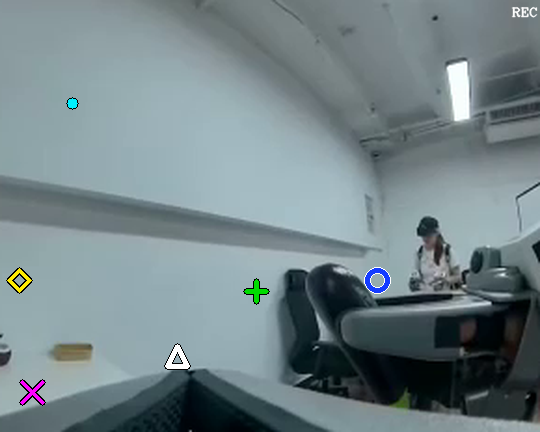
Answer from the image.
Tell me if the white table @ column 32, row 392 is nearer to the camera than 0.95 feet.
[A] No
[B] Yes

A

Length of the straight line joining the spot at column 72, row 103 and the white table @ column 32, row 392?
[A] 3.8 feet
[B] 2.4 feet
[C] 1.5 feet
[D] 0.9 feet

A

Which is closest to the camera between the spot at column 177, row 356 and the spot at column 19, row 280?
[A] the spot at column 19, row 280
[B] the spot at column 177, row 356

A

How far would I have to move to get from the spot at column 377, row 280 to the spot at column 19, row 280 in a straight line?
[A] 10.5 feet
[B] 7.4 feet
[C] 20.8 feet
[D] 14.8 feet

D

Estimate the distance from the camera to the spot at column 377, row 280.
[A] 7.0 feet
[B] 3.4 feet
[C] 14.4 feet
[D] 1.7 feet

C

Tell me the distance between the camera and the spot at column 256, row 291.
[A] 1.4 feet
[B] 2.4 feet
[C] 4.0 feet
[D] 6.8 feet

D

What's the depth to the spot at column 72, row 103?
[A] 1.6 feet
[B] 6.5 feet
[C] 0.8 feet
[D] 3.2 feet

D

